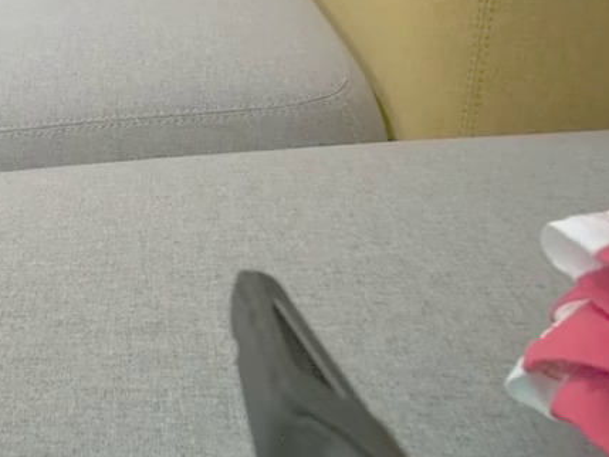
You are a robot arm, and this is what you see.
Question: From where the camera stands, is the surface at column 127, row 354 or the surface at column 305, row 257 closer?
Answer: The surface at column 127, row 354

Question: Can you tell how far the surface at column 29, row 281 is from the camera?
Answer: Approximately 0.277 metres

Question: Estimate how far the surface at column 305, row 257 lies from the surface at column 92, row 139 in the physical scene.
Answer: Approximately 0.322 metres

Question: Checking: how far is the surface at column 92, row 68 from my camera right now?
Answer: Approximately 0.600 metres

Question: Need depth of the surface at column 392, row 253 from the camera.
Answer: Approximately 0.306 metres

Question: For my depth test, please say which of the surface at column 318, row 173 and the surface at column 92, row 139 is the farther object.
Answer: The surface at column 92, row 139

